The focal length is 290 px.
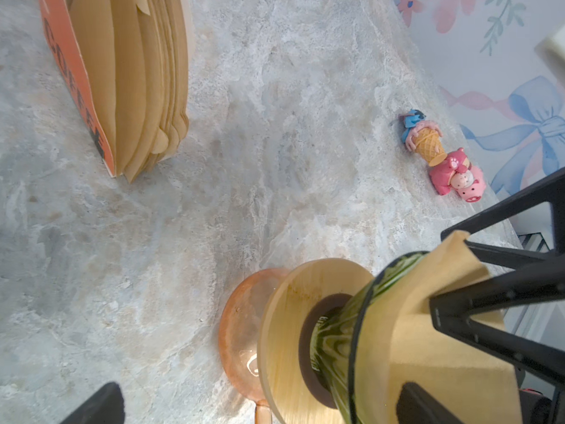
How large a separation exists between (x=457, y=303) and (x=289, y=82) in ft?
0.887

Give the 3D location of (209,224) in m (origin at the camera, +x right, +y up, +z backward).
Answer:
(-0.066, -0.011, -0.249)

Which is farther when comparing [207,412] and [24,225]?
[207,412]

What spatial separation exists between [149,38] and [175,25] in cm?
1.8

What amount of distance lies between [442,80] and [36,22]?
548mm

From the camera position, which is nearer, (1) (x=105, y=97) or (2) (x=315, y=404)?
(2) (x=315, y=404)

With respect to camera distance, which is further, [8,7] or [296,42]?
[296,42]

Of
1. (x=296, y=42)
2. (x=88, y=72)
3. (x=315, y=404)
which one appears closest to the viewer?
(x=315, y=404)

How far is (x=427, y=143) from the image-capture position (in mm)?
368

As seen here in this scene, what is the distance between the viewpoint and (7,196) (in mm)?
186

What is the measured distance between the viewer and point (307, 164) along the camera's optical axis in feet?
1.032

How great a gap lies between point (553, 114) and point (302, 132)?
0.377 meters

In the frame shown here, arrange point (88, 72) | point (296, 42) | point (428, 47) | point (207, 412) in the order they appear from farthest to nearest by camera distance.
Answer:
point (428, 47) → point (296, 42) → point (207, 412) → point (88, 72)

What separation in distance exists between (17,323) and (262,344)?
16.5cm

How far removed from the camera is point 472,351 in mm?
140

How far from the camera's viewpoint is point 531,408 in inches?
11.62

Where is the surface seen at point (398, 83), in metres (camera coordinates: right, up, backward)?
(0.158, 0.163, -0.419)

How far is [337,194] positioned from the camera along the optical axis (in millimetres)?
325

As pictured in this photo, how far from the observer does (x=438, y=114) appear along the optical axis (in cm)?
44.9

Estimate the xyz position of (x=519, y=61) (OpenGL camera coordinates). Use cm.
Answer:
(32.8, 19.4, -43.7)

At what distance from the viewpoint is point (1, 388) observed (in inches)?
6.36

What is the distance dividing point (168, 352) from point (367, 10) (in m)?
0.465

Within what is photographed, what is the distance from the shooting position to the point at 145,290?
0.698 feet
